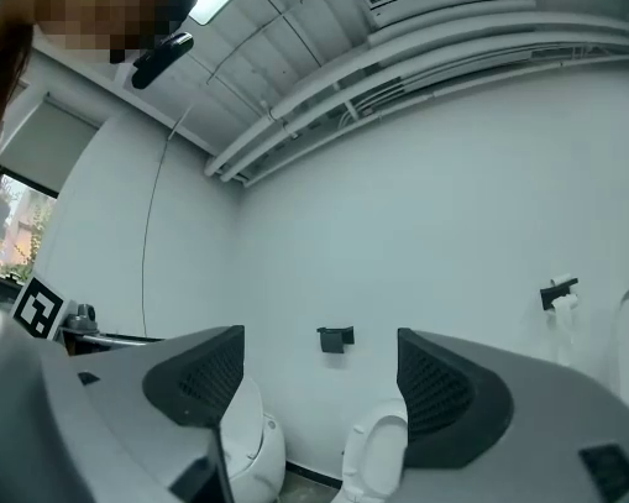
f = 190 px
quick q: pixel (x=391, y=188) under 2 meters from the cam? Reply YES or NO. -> YES
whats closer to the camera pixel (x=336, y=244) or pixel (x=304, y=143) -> pixel (x=336, y=244)
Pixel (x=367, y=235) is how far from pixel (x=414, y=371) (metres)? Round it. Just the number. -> 1.05
